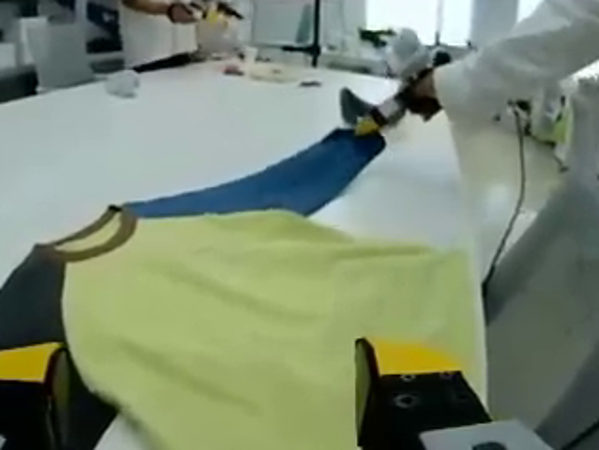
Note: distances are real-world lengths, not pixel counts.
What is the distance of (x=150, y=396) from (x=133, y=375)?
0.023m

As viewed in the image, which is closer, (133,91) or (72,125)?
(72,125)

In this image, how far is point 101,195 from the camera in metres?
0.492

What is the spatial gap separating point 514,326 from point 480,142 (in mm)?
4458

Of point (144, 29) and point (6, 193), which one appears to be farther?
point (144, 29)

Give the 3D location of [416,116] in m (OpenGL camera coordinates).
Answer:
(0.371, 0.318, -1.170)

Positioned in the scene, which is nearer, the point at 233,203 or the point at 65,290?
the point at 65,290

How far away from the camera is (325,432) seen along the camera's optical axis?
24.8 cm

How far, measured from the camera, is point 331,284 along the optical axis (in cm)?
39.5

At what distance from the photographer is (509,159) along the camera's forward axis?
387.1 cm

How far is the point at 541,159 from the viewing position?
13.314ft

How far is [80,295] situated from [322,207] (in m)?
0.336

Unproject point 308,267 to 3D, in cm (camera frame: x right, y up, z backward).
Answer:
(1.0, -4.4, -41.5)

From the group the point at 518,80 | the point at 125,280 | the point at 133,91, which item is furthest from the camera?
the point at 133,91

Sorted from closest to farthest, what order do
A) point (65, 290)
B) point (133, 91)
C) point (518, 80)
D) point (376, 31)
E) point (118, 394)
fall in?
point (118, 394), point (65, 290), point (518, 80), point (133, 91), point (376, 31)

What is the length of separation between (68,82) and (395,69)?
204.4cm

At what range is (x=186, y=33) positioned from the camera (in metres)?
1.647

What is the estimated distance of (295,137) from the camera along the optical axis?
0.827 m

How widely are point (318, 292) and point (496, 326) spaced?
19.6cm

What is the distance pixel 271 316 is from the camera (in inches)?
13.56

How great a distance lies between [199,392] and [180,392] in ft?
0.043

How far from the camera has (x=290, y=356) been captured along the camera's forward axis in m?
0.306

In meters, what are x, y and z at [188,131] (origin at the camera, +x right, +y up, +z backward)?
(-0.228, 0.192, -0.784)
